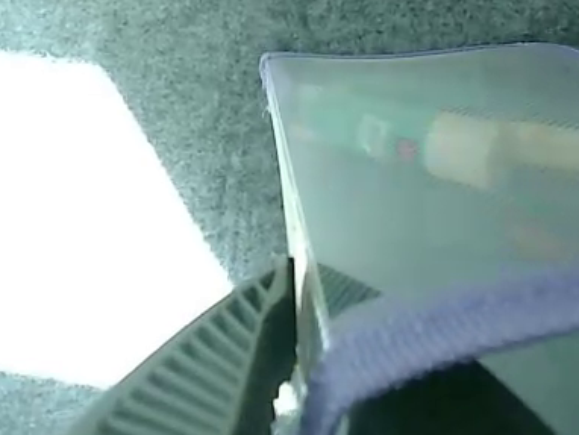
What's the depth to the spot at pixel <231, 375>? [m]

It's about 0.104 metres away.

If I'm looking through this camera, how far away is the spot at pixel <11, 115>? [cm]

It's about 30.2 centimetres away.

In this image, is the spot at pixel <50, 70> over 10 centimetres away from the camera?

Yes.

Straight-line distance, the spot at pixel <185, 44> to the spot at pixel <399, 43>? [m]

About 0.092 metres, straight-line.

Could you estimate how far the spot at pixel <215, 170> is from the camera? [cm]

Close to 29.1 centimetres.

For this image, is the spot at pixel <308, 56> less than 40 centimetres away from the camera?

Yes.

